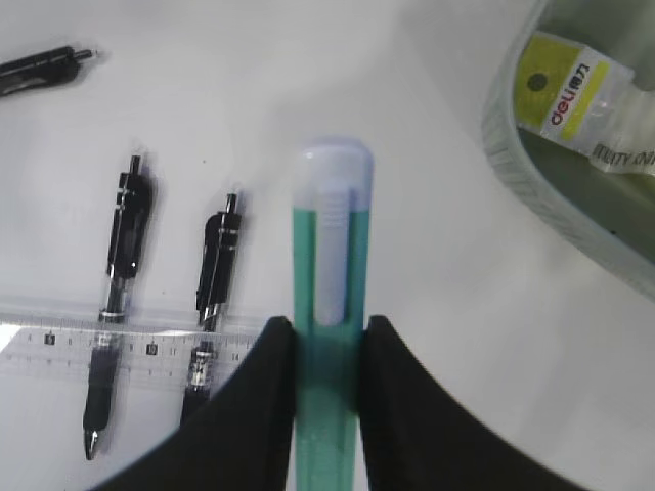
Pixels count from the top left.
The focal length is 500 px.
1. Find the distance between the green knife at pixel 328,307 and the camera. A rough figure will do.
4 inches
2. Depth reading at the crumpled packaging wrapper at pixel 573,102? A rough figure will do.
8 inches
3. What's the length of the vector from the surface at 305,97 to the green knife at pixel 328,307? A rough figure will do.
6 inches
4. Guess how far the surface at 104,205 is from the lens. A rough figure will do.
10 inches
5. Tell me if the surface at 299,187 is farther away than the surface at 44,20. (yes/no)
no
6. I'd like the distance from the camera to the surface at 299,373. A rough figure will do.
4 inches
7. how about the surface at 305,97, is it farther than 22 inches from the camera
(yes/no)
no
8. I'm wondering how far the surface at 44,20 is from the crumpled packaging wrapper at pixel 573,102. A rough figure will do.
10 inches
